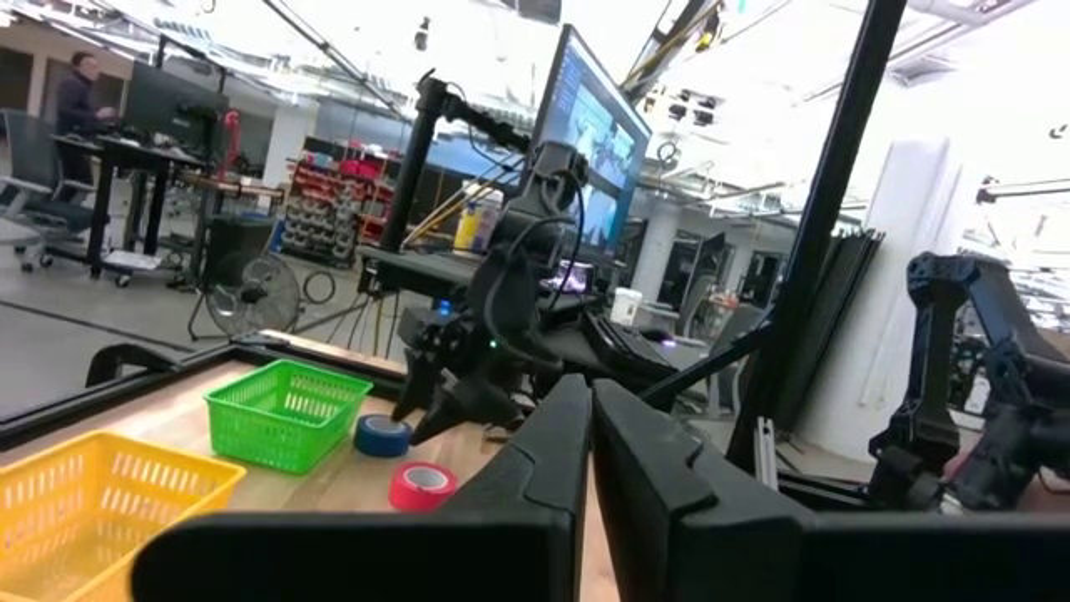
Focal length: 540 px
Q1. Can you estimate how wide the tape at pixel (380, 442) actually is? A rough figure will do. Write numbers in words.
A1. six centimetres

